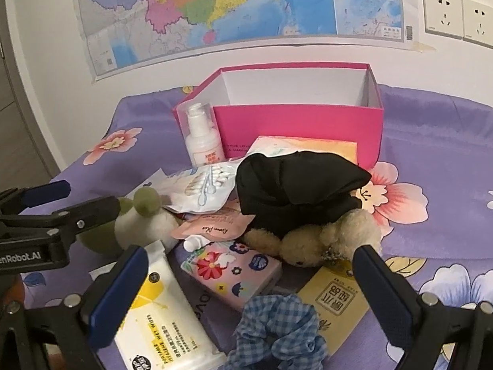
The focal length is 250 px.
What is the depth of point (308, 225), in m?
0.189
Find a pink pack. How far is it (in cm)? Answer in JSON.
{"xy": [233, 270], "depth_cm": 19.1}
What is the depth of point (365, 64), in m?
0.350
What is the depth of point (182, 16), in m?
0.468
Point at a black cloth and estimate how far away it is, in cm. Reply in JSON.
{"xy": [290, 191], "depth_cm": 16.7}
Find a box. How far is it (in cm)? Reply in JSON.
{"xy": [266, 96], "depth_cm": 46.2}
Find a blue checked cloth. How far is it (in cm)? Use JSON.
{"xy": [275, 366], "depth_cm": 12.8}
